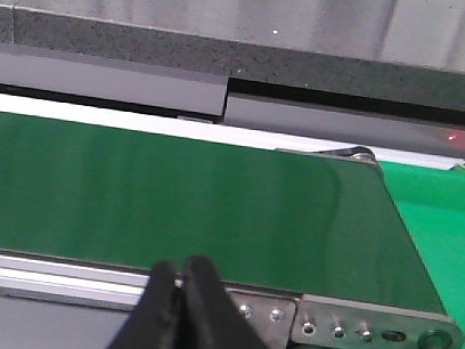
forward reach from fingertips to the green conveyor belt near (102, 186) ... 21 cm
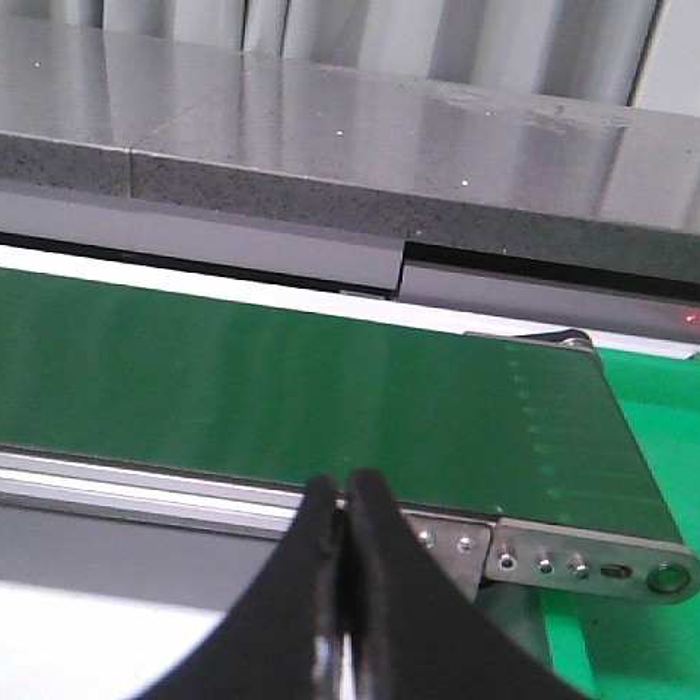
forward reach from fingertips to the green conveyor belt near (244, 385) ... 21 cm
